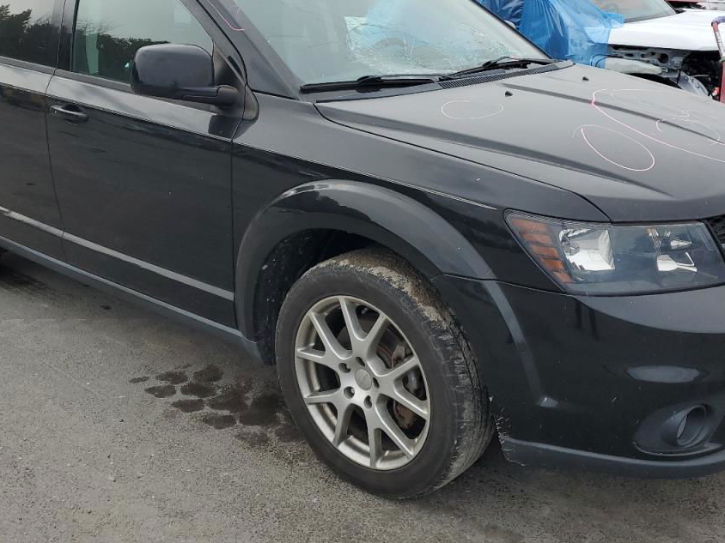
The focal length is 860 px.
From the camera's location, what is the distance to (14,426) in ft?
11.1

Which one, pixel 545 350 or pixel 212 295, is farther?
pixel 212 295

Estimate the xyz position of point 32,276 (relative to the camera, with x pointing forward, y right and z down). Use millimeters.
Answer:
(5030, -1947, 31)

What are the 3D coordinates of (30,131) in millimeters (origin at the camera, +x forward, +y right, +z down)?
(3786, -1488, -626)

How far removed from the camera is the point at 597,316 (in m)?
2.31

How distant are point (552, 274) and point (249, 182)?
1132 millimetres

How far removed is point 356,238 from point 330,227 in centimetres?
16

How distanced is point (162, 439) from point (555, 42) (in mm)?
5284

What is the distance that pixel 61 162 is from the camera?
367 cm

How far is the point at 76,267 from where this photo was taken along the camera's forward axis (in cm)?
383

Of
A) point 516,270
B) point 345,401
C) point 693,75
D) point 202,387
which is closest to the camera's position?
point 516,270

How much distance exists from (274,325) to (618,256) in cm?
129

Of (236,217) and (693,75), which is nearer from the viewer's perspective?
(236,217)

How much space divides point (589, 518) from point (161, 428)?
5.28 feet

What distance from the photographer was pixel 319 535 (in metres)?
2.74

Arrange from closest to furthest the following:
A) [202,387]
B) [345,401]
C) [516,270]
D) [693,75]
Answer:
[516,270], [345,401], [202,387], [693,75]

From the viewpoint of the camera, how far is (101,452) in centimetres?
320

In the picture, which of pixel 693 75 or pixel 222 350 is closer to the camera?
pixel 222 350

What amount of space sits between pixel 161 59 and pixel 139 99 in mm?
480

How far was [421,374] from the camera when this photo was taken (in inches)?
105

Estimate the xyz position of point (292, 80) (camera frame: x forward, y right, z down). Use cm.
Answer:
(296, -24, -67)

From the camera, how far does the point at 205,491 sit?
2.97 meters

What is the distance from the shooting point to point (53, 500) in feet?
9.52
